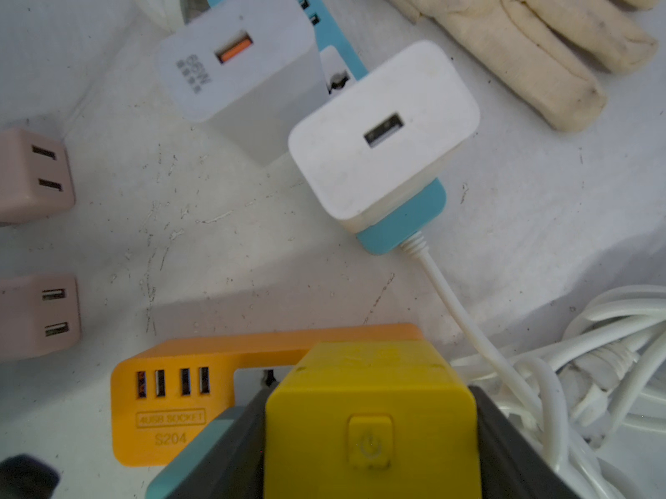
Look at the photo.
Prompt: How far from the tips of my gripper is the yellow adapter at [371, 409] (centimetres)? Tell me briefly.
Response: From the fingertips, the distance to the yellow adapter at [371, 409] comes to 2.0 centimetres.

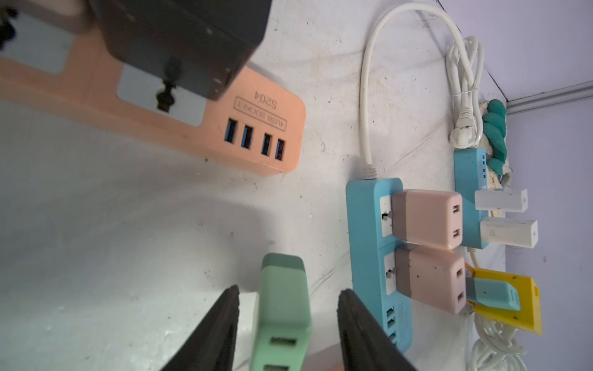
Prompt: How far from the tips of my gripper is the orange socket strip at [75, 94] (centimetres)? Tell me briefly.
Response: From the fingertips, the distance to the orange socket strip at [75, 94] comes to 11.7 centimetres.

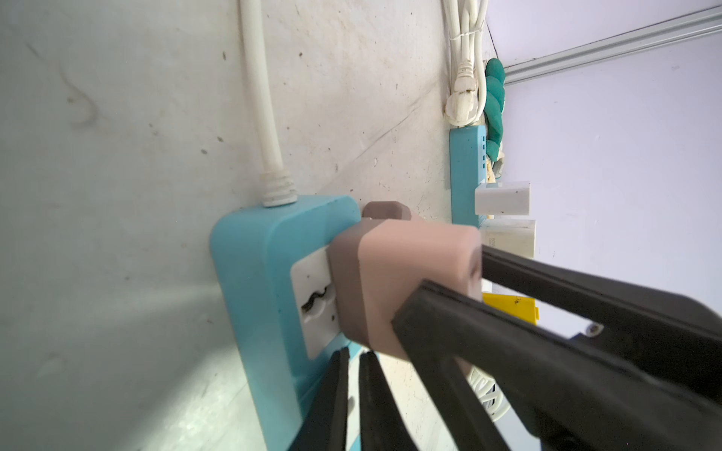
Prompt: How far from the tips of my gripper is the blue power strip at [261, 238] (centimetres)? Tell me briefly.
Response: From the fingertips, the distance to the blue power strip at [261, 238] comes to 5.8 centimetres.

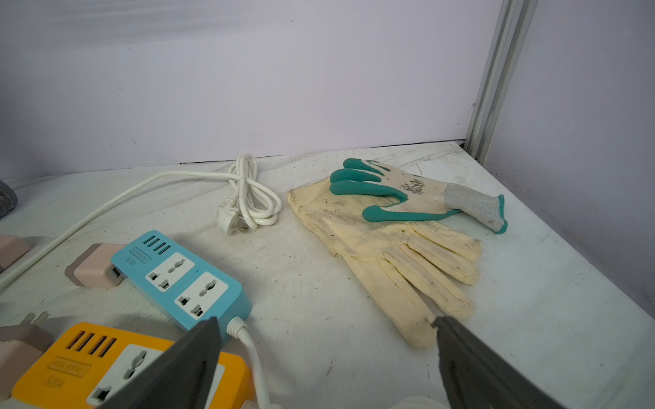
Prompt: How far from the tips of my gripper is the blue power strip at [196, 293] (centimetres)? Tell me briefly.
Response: From the fingertips, the distance to the blue power strip at [196, 293] comes to 16.1 centimetres.

